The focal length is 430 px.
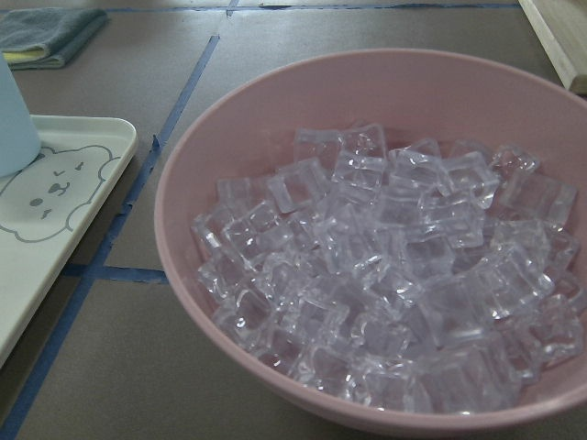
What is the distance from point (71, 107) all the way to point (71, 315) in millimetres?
237

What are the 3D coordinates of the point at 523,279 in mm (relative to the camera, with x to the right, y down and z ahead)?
(100, 25, 185)

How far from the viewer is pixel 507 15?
467 millimetres

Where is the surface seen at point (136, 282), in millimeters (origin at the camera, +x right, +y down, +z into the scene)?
(-97, 37, 263)

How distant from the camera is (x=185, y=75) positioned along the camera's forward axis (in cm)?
42.8

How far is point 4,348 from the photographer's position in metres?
0.226

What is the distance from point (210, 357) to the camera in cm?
22.7

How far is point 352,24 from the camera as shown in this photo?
0.478 meters

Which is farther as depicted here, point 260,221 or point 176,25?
point 176,25

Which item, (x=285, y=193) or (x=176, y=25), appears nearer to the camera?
(x=285, y=193)

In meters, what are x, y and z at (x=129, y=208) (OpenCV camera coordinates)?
(-0.118, -0.010, 0.307)

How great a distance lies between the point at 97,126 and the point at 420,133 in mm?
268

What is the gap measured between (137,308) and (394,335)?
0.155 m

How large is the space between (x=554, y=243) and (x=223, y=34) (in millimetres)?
414

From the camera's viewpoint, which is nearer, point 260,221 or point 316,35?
point 260,221

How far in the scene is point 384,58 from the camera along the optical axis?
242 mm

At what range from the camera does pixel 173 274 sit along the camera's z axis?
14.8cm

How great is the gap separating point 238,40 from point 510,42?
28.3cm

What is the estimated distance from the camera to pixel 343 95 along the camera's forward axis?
0.252m

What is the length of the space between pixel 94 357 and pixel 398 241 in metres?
0.173

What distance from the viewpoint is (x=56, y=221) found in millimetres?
301

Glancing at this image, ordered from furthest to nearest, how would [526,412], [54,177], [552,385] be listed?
1. [54,177]
2. [552,385]
3. [526,412]

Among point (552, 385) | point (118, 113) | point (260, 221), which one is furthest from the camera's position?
point (118, 113)
